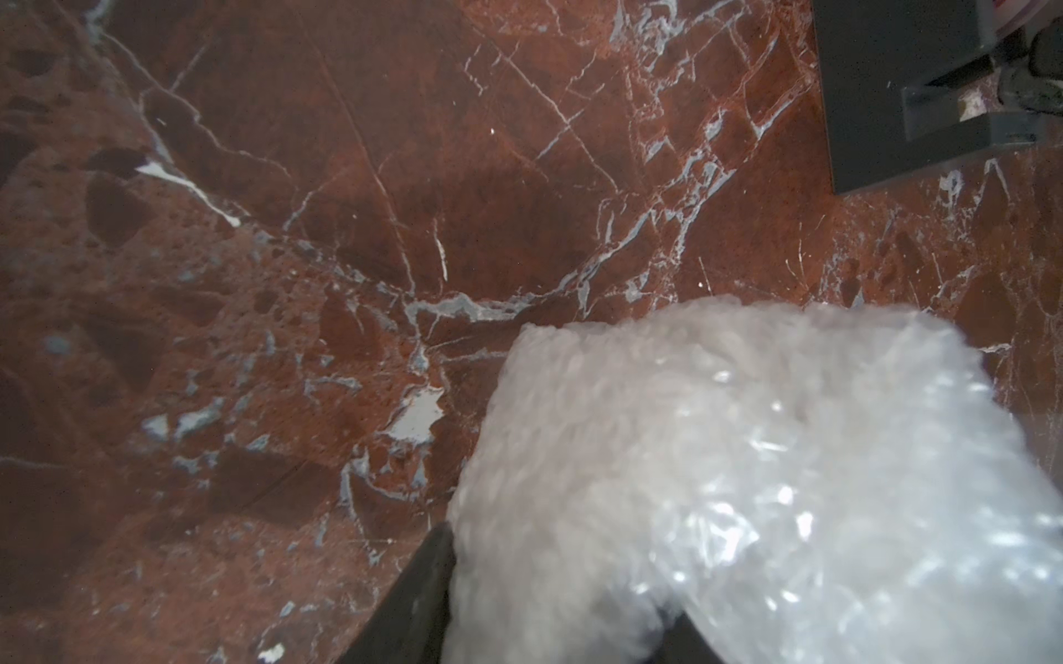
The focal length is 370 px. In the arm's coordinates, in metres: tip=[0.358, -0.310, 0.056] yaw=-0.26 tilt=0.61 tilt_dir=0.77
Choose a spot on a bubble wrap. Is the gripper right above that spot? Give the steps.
Bubble wrap: at (828, 480)
Going straight down, the gripper lands at: (488, 481)
Offset right in the image ~ 0.031 m
Offset up in the image ~ 0.027 m
Image right, in the arm's axes = (cos(yaw), sin(yaw)) = (cos(-0.26), sin(-0.26)) = (0.966, -0.257)
Image up, in the arm's axes = (-sin(yaw), cos(yaw)) = (0.257, 0.966)
Move = offset right * image right + offset up * image up = 0.031 * (0.966, -0.257) + 0.027 * (0.257, 0.966) = (0.037, 0.018) m
Target = tip + move = (0.358, -0.310) + (0.037, 0.018) = (0.395, -0.292) m
Length of the move = sqrt(0.037**2 + 0.018**2) = 0.041 m
Lined up (within 0.02 m)? 0.041 >= 0.02, so no
